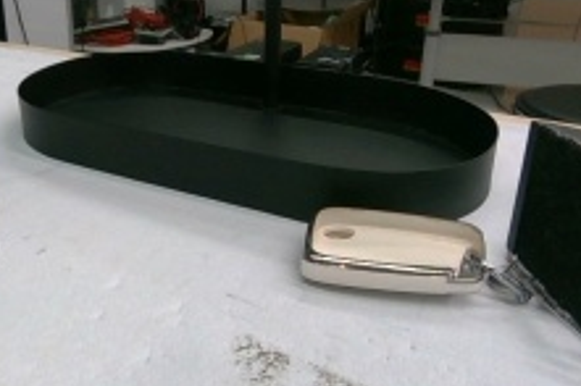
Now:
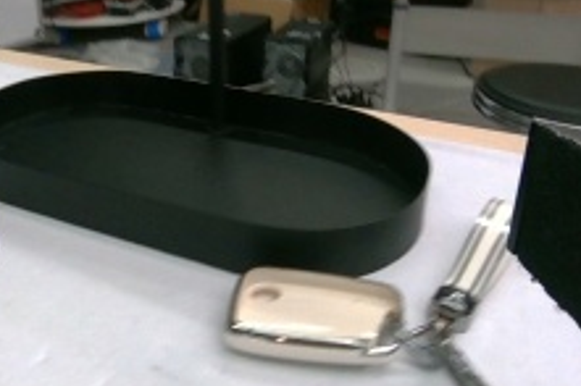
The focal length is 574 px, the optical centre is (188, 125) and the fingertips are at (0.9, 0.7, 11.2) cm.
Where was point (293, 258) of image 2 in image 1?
[364, 204]
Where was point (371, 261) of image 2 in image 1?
[444, 211]
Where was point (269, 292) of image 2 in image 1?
[342, 233]
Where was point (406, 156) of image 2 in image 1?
[468, 126]
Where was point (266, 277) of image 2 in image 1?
[338, 218]
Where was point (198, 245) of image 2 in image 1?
[264, 195]
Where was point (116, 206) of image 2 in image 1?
[181, 155]
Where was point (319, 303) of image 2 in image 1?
[396, 240]
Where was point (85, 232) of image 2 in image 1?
[146, 185]
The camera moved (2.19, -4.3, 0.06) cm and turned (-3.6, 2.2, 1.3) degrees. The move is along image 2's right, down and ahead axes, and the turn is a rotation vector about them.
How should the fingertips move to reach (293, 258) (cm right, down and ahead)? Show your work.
Same point in image 1: (364, 204)
Lens distortion: small
Corrected for the turn = (364, 204) rotated by (3.6, -2.2, -1.3) degrees = (340, 163)
Parallax in y = 163 - 258 = -95 px
Pixels from centre = 163 - 125 = 38 px
Depth = (focal length × move down - pixels from centre × move ahead) / parallax = (574 × (-4.3) - 38 × 0.06) / (-95) = (-2468.2 - 2.28) / (-95) = -2470.48 / (-95) = 26.0 cm
Right of the camera = (x - centre x) × depth / focal length = (293 - 188) × 26.0 / 574 = 4.8 cm
Down from the camera = (y - centre y) × depth / focal length = (258 - 125) × 26.0 / 574 = 6.0 cm
From the fingertips = (right, down, depth) - fingertips = (4.8, 6.0, 26.0) - (0.9, 0.7, 11.2) = (3.9, 5.3, 14.8) cm
Is that point where the fingertips would close? no
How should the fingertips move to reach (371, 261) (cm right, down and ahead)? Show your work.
Same point in image 1: (444, 211)
Lens distortion: small
Corrected for the turn = (444, 211) rotated by (3.6, -2.2, -1.3) degrees = (418, 168)
Parallax in y = 168 - 261 = -93 px
Pixels from centre = 168 - 125 = 43 px
Depth = (focal length × move down - pixels from centre × move ahead) / parallax = (574 × (-4.3) - 43 × 0.06) / (-93) = (-2468.2 - 2.58) / (-93) = -2470.78 / (-93) = 26.6 cm
Right of the camera = (x - centre x) × depth / focal length = (371 - 188) × 26.6 / 574 = 8.5 cm
Down from the camera = (y - centre y) × depth / focal length = (261 - 125) × 26.6 / 574 = 6.3 cm
From the fingertips = (right, down, depth) - fingertips = (8.5, 6.3, 26.6) - (0.9, 0.7, 11.2) = (7.6, 5.6, 15.4) cm
Is that point where the fingertips would close? no
